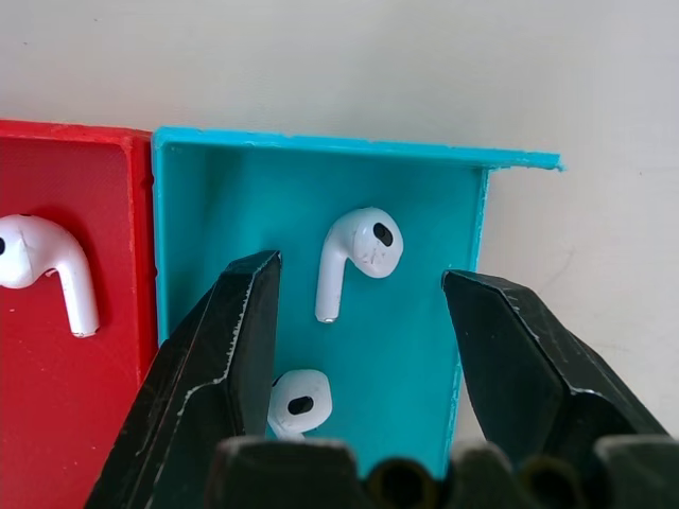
Prompt: Is it the case that the point at (76, 163) is closer to the camera than the point at (314, 427)? Write 1 for yes and 0 for no.
Response: 1

Prompt: What's the camera's distance to the point at (383, 112), in millimetres?
Response: 104 millimetres

Prompt: Report the point-to-point distance between the point at (41, 305) and the point at (234, 160). [millimetres]
Response: 59 millimetres

